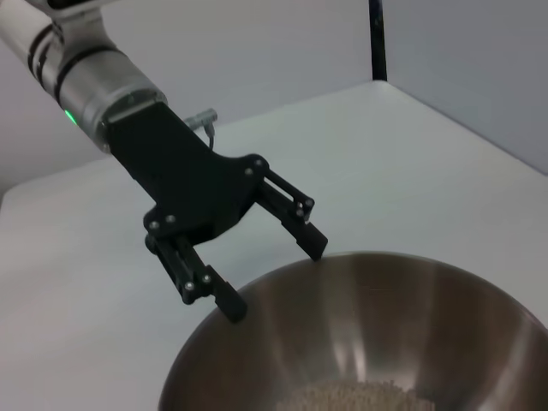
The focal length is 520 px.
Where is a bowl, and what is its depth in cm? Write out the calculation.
Location: (415, 323)
Edges: (353, 254), (353, 380)
Size in the image = 380 - 254 = 126 px
Real size: about 8.9 cm
Depth = focal length * real size / size in the image = 520 * 8.9 / 126 = 36.7 cm
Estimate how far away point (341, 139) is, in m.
0.699
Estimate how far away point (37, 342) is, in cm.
47.0
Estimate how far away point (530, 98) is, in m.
0.561
